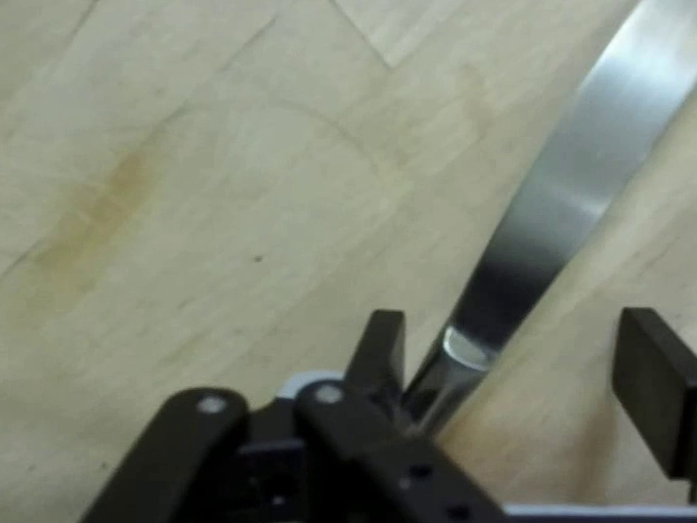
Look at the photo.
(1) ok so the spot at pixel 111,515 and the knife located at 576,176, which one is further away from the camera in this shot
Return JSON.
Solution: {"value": "knife located at 576,176"}
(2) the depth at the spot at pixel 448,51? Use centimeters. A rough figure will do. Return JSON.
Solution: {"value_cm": 15}
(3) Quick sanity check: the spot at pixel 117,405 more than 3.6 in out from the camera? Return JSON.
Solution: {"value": true}
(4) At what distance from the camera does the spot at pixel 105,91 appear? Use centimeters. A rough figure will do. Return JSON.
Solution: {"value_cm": 15}
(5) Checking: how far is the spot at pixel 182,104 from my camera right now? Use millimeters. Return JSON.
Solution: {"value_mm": 149}
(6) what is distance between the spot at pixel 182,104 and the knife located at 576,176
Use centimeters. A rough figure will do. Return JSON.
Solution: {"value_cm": 9}
